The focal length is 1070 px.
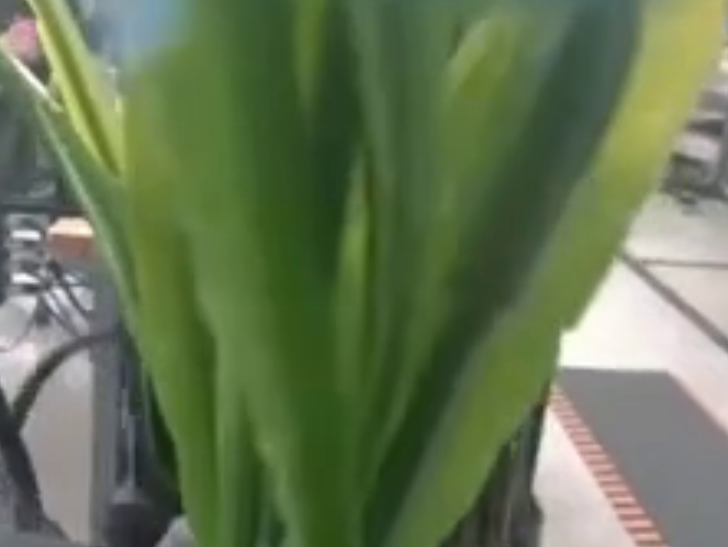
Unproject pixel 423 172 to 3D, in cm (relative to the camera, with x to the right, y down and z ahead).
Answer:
(0.3, -0.6, 6.8)

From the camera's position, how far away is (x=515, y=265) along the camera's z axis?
0.235 feet

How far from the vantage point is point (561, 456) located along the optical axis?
316.2 cm

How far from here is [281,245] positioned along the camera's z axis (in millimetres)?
67

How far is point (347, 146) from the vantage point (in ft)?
0.216

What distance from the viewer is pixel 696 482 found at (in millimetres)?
3107

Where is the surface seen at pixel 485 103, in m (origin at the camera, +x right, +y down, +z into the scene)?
(0.007, -0.010, 0.069)

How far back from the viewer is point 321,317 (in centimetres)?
6.8

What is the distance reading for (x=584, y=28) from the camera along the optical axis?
2.62 inches

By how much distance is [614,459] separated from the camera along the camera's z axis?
125.14 inches

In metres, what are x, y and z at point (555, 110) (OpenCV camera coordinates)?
(0.011, -0.010, 0.069)

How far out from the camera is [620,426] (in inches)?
134.45
